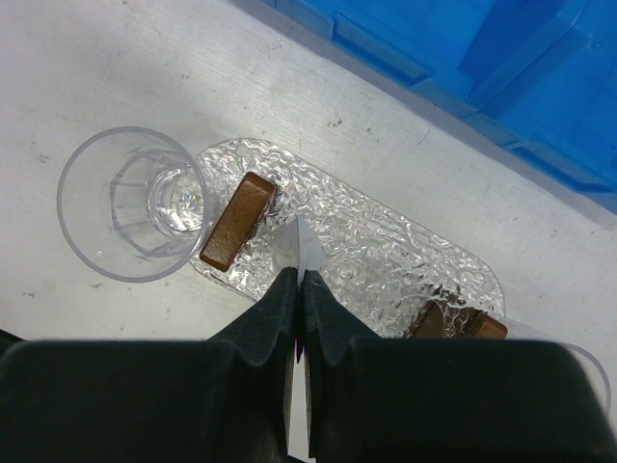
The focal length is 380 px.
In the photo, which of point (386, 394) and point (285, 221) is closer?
point (386, 394)

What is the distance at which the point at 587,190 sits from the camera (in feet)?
0.906

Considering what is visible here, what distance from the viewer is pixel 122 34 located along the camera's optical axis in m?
0.277

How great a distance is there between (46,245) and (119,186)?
96 millimetres

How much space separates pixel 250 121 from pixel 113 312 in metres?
0.187

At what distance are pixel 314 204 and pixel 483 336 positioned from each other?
15.0 centimetres

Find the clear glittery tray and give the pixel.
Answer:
(386,241)

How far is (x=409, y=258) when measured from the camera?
0.311m

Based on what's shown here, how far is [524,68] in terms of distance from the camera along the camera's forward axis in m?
0.212

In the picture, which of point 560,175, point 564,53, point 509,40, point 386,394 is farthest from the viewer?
point 560,175

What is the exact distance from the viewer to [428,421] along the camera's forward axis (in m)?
0.029

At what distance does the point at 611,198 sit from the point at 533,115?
0.085 m

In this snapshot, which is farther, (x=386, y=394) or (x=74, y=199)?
(x=74, y=199)

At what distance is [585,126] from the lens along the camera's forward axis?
30.5 centimetres

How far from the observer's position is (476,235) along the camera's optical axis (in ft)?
1.029

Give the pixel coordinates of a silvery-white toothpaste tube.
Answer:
(300, 248)

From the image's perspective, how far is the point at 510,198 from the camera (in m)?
0.312

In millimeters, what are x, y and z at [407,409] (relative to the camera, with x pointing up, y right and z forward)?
(-14, 8, 30)

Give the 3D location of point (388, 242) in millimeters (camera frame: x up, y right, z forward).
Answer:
(-10, 66, 308)
